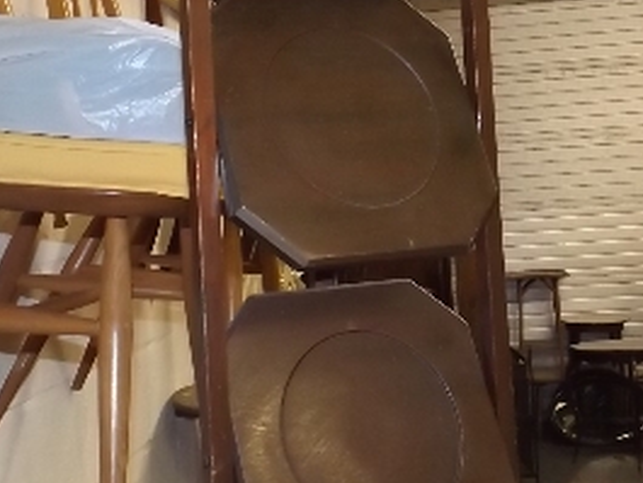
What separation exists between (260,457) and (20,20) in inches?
20.8

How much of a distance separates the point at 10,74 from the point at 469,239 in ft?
1.70

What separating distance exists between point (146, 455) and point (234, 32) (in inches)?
64.9

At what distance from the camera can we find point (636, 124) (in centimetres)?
843

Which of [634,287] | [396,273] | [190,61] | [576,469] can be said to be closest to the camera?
[190,61]

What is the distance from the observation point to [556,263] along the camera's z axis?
8489 millimetres

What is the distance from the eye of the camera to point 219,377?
1076 millimetres

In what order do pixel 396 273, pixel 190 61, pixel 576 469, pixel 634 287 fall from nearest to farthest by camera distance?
pixel 190 61 < pixel 396 273 < pixel 576 469 < pixel 634 287

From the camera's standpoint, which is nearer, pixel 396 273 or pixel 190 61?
pixel 190 61

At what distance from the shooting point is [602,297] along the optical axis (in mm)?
8430

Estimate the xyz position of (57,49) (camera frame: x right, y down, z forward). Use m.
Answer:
(-0.28, -0.20, 1.17)

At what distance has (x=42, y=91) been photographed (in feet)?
3.88

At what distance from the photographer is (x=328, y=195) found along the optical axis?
1074mm

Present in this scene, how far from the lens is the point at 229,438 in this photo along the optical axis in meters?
1.08

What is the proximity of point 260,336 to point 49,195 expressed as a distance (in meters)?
0.26

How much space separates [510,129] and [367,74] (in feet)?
24.7

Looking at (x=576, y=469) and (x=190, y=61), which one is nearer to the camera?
(x=190, y=61)

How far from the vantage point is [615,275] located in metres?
8.44

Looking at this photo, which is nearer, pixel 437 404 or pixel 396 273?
pixel 437 404

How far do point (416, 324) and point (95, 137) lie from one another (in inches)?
15.8

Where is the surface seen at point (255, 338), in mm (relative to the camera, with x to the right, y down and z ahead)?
(-65, 94, 1111)

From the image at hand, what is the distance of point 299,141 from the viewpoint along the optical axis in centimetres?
109

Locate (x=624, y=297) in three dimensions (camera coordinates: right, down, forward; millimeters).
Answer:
(2292, 414, 8419)
